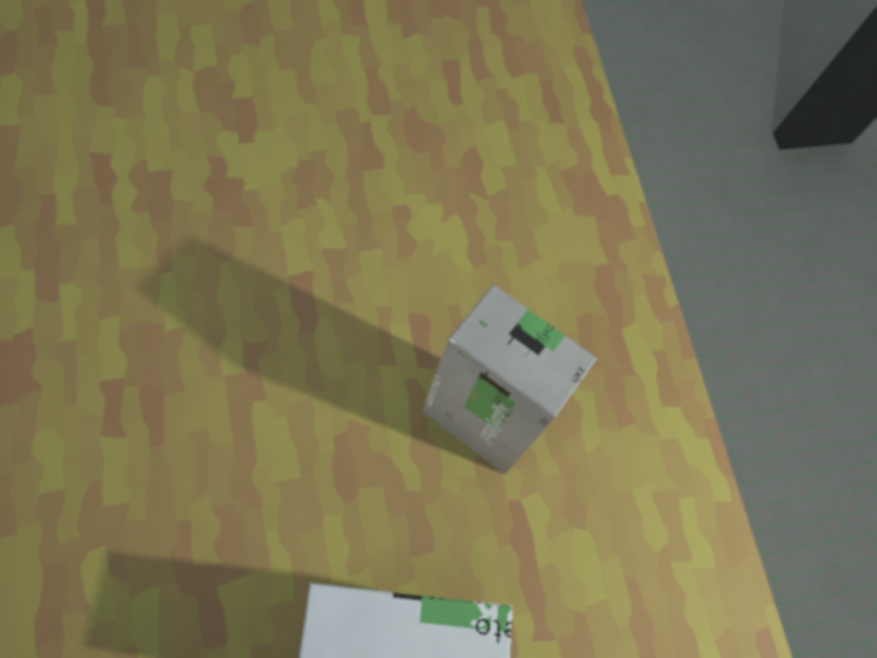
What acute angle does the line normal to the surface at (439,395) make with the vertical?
Roughly 90°

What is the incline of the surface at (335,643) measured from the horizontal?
Roughly 0°

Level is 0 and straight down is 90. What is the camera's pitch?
Roughly 66°

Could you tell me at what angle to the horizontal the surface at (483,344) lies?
Roughly 0°

